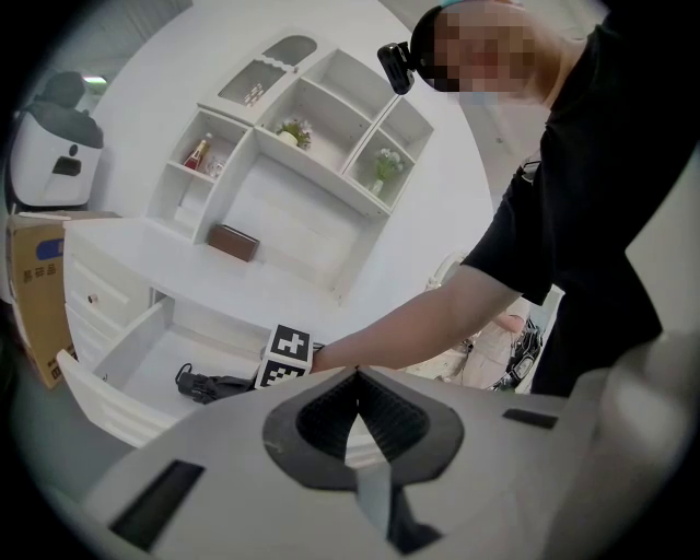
### Distance of the umbrella at 212,384 relative to the brown box at 232,241?
24.5in.

### How far into the scene is the umbrella at 212,384, counting from the camera?
7.4in.

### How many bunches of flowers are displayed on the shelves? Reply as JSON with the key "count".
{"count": 2}

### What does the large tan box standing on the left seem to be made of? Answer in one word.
Cardboard

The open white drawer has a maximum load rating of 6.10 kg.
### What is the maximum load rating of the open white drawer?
The open white drawer is rated for a maximum load of 6.10 kg.

### How far is the spot at pixel 231,295 from me, looking through this camera?
14.6in.

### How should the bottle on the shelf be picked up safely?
Grip it firmly around its body and keep it upright so it doesn't slip or knock over nearby items.

### Is the brown box at 232,241 or is the spot at pixel 384,229 the farther one from the camera?
The spot at pixel 384,229.

